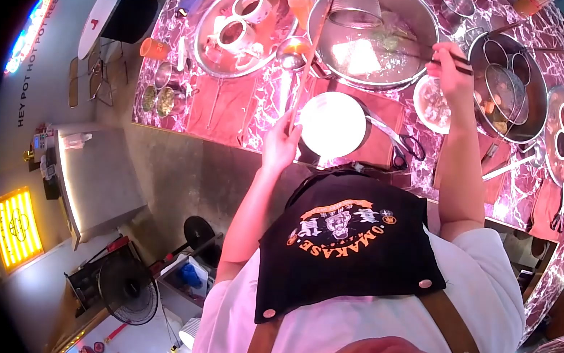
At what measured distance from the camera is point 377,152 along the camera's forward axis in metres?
0.589

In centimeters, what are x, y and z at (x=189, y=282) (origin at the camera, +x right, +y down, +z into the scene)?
(-69.3, 72.7, 135.0)

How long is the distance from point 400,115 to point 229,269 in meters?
0.591

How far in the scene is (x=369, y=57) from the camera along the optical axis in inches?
23.54

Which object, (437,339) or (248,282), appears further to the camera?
(248,282)

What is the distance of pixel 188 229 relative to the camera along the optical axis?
78.46 inches

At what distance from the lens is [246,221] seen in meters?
0.460

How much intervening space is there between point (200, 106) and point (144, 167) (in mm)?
1802

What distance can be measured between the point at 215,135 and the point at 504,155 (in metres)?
0.991

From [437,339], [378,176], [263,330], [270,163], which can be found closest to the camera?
[437,339]

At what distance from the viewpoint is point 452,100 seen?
0.263m

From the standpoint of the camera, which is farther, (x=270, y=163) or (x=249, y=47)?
(x=249, y=47)

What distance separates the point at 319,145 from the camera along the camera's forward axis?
632 millimetres

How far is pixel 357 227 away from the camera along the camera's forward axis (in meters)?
0.289

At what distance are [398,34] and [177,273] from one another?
1817 mm

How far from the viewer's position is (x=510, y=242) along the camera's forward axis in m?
0.982

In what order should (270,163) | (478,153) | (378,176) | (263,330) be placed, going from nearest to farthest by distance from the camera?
1. (263,330)
2. (478,153)
3. (270,163)
4. (378,176)

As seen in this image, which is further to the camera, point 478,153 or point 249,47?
point 249,47

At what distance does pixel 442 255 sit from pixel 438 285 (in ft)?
0.144

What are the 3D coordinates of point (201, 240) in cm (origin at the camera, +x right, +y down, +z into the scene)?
(-77.2, 58.1, 192.6)

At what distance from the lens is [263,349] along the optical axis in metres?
0.183

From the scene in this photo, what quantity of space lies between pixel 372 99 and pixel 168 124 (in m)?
0.794

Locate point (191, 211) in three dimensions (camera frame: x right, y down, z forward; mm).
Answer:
(-866, 309, 1948)
